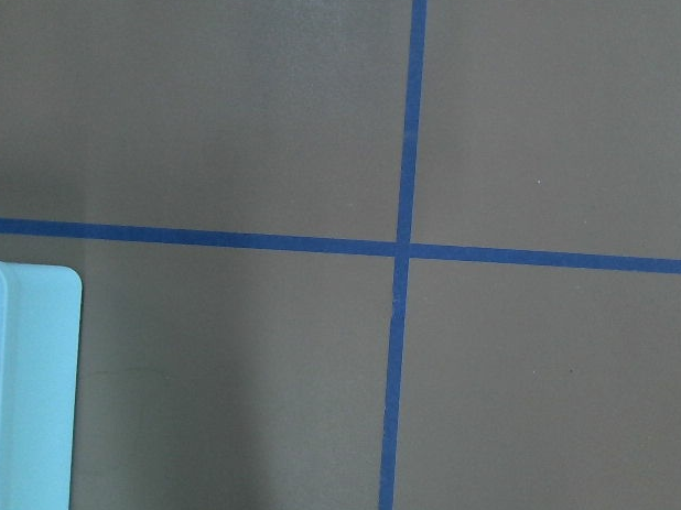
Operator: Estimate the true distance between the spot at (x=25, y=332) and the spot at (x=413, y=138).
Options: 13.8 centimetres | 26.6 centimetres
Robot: 26.6 centimetres
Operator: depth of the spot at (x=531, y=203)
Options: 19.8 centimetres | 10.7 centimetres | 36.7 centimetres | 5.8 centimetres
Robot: 36.7 centimetres
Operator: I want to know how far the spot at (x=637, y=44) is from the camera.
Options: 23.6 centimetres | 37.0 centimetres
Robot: 37.0 centimetres
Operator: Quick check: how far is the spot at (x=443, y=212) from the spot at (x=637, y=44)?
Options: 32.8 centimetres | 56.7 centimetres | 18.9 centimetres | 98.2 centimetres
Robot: 18.9 centimetres
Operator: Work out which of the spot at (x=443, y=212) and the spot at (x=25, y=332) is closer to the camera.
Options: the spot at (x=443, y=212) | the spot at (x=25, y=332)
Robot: the spot at (x=25, y=332)
